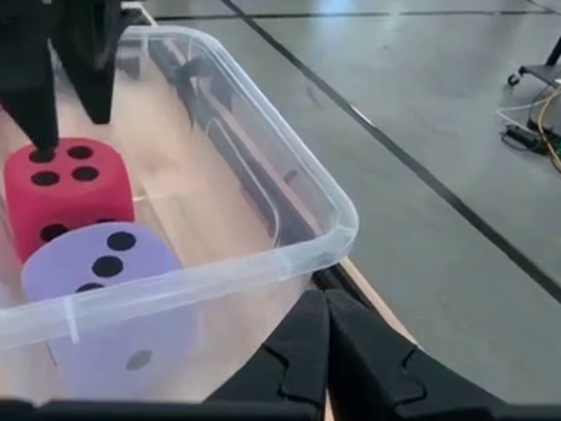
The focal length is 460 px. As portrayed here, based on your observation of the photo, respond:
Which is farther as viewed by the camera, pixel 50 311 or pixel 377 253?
pixel 377 253

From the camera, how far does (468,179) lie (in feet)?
7.121

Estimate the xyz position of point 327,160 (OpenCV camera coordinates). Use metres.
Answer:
(0.211, -0.223, 2.097)

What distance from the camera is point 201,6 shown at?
10.724 feet

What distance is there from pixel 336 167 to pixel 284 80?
0.802 meters

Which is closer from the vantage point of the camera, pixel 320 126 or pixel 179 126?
pixel 179 126

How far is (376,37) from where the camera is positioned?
3343 mm

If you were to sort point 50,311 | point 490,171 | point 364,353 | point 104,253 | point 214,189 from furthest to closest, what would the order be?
point 490,171 → point 214,189 → point 104,253 → point 50,311 → point 364,353

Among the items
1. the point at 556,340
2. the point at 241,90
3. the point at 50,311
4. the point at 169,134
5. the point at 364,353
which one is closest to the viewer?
the point at 364,353

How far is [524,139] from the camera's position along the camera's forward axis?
2.521 metres

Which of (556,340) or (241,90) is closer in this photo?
(241,90)

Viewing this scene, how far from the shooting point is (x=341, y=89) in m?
2.652

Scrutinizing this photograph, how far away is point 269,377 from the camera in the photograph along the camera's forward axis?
64 mm

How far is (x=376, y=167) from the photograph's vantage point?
211.2cm

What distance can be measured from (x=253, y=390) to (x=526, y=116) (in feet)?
10.350

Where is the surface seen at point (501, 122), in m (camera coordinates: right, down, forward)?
(1.272, -0.508, 2.684)

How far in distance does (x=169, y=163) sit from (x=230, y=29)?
110.26 inches

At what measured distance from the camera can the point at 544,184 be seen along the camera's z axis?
225.4 centimetres

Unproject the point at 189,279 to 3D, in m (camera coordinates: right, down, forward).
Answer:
(-0.037, 0.028, 0.187)

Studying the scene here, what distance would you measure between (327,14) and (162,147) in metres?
3.378

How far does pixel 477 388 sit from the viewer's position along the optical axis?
0.199 feet

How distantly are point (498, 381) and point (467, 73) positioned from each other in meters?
2.364

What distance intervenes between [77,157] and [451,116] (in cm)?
259.1
